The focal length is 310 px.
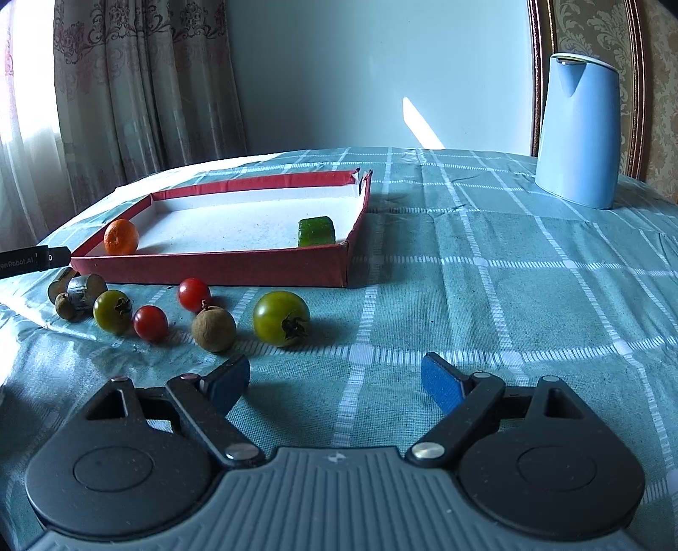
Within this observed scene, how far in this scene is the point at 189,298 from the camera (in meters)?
0.212

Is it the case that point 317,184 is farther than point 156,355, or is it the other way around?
point 317,184

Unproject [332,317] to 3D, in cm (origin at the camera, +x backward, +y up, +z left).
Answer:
(-20.6, -2.3, 0.2)

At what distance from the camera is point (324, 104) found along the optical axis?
3.640 ft

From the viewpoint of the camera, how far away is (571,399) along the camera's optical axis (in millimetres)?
67

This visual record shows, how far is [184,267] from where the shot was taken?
0.236m

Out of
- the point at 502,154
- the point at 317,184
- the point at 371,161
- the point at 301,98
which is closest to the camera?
the point at 317,184

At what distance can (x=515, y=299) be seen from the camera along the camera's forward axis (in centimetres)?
20.0

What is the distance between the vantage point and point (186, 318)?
0.215m

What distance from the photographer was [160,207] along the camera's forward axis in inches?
16.25

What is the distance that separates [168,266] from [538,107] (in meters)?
1.019

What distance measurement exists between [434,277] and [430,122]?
3.187 ft

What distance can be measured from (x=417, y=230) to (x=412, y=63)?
3.086ft

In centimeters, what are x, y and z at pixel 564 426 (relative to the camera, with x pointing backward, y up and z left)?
(-5.4, -3.4, -5.4)

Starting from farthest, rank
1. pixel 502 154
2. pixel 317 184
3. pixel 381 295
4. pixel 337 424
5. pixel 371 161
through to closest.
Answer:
pixel 502 154 > pixel 371 161 > pixel 317 184 > pixel 381 295 > pixel 337 424

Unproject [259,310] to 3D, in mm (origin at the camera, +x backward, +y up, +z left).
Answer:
(-180, -16, 44)

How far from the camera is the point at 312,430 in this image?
0.440ft

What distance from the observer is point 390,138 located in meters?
1.084

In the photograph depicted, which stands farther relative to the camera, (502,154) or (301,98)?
(301,98)

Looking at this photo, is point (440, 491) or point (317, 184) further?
point (317, 184)

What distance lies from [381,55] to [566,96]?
0.836 metres

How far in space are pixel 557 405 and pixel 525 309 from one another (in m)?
0.136

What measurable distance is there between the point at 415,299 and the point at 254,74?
1.371 m
